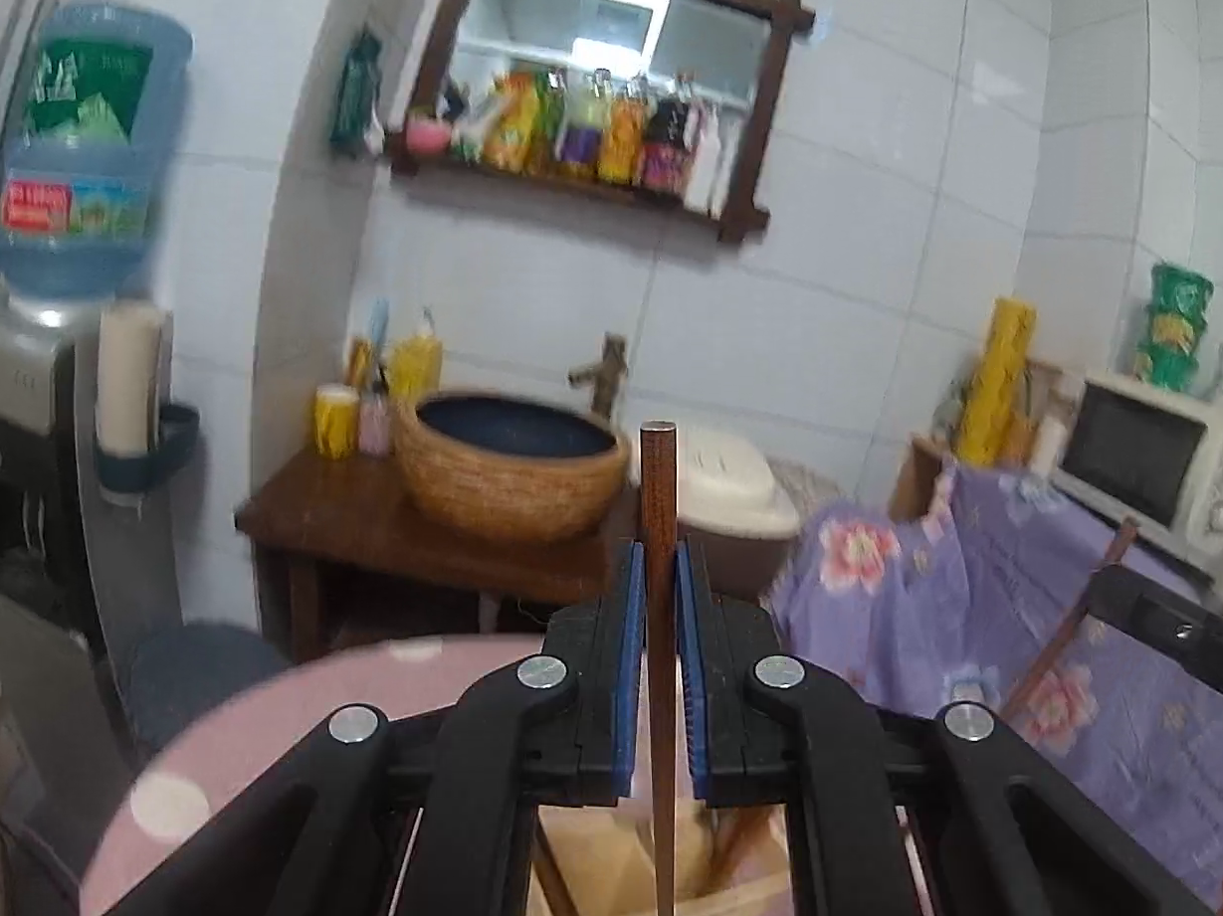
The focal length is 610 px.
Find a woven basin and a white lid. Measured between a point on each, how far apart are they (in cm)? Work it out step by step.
Woven basin: at (490, 465), depth ≈ 78.3 cm
White lid: at (727, 492), depth ≈ 78.8 cm
Gap in the image plane ≈ 31.5 cm
Depth gap = 78.8 - 78.3 = 0.5 cm
Straight-line distance = sqrt(gap in the image plane^2 + depth gap^2) = sqrt(31.5^2 + 0.5^2) = 31.5 cm
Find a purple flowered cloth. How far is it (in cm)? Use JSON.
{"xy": [926, 613], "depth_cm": 89.7}
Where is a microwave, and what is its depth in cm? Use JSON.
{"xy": [1181, 465], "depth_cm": 71.4}
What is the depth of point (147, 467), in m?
0.55
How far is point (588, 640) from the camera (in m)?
0.09
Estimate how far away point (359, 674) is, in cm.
50.2
